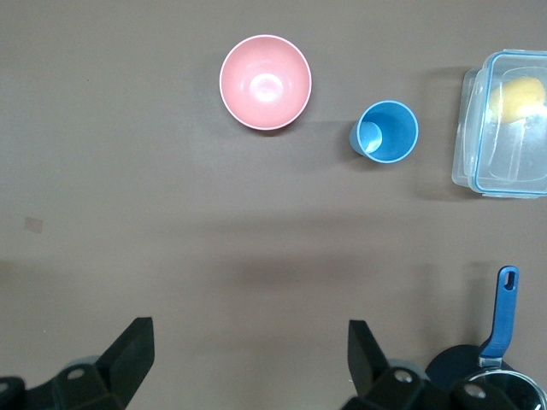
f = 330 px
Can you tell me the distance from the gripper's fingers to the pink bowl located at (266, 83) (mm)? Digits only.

439

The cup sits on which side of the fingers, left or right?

right

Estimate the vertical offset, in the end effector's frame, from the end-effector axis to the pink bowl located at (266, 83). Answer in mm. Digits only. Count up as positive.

211

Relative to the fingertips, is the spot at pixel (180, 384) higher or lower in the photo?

lower

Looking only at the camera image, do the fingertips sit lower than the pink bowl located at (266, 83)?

yes

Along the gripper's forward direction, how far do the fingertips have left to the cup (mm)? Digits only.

378

